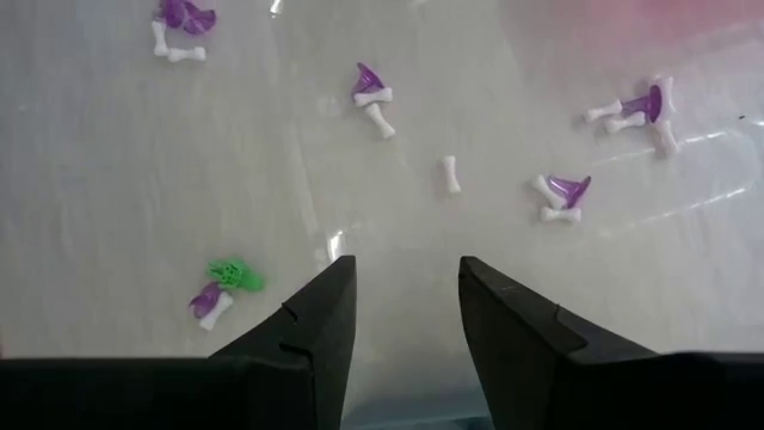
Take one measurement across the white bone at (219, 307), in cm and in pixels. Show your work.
Real span ≈ 2.5 cm
Endpoints: (202, 328), (229, 295)
Span in the image = √((229 - 202)² + (328 - 295)²) = 43 px
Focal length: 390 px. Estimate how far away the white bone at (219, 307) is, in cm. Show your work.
Depth = focal length × real span / span in the image = 390 × 2.5 / 43 = 22.7 cm
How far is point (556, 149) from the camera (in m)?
0.251
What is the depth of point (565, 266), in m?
0.240
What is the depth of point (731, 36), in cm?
25.8
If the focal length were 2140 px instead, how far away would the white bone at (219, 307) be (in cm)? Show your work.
Depth = focal length × real span / span in the image = 2140 × 2.5 / 43 = 124.4 cm
